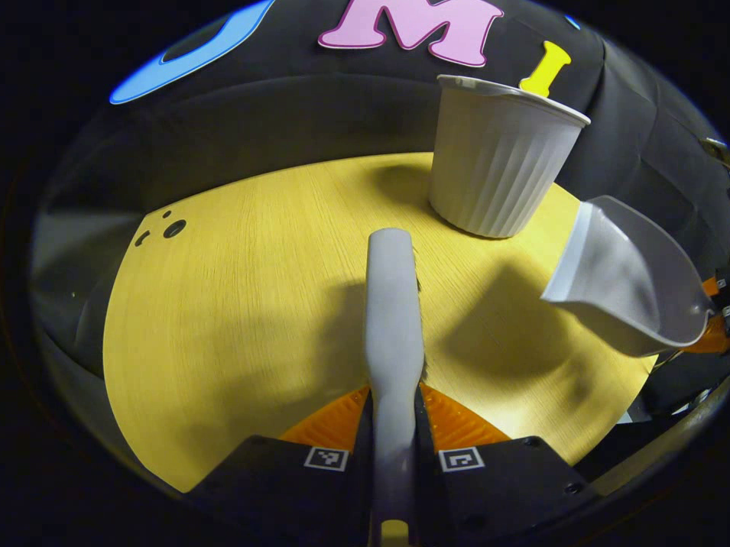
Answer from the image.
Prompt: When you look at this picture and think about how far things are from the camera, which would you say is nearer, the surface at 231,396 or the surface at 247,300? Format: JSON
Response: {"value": "surface at 231,396"}

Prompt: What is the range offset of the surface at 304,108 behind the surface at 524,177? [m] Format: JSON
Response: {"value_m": 0.109}

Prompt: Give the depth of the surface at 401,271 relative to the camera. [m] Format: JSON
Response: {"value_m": 0.158}

